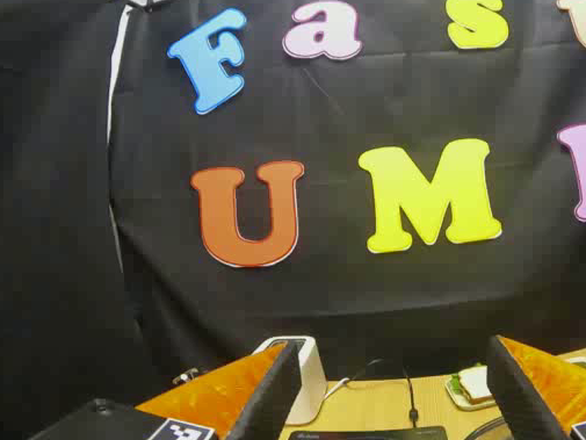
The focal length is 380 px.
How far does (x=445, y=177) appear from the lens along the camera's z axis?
84.1 cm

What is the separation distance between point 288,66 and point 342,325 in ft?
2.540

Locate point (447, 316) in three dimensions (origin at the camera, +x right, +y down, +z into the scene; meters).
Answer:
(0.356, 0.273, 0.812)

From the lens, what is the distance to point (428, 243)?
843mm

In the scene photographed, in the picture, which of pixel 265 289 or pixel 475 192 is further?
pixel 265 289

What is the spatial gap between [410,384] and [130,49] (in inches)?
52.10

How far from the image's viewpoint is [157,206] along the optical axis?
3.166ft

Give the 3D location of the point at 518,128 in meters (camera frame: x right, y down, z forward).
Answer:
(0.559, -0.262, 0.781)

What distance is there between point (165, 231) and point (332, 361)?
1.858ft

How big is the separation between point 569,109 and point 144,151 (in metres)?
1.174

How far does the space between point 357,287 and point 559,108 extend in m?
0.751

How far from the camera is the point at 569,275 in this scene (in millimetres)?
728

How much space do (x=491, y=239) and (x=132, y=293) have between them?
955 millimetres

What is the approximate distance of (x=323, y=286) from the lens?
890 millimetres

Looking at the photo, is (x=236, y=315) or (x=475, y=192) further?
(x=236, y=315)

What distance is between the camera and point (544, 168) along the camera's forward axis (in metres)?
0.755

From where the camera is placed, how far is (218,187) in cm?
94.4

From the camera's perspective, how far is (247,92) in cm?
95.2

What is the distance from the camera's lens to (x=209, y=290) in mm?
937

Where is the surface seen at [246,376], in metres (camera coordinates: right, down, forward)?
(-0.020, 0.063, 0.123)
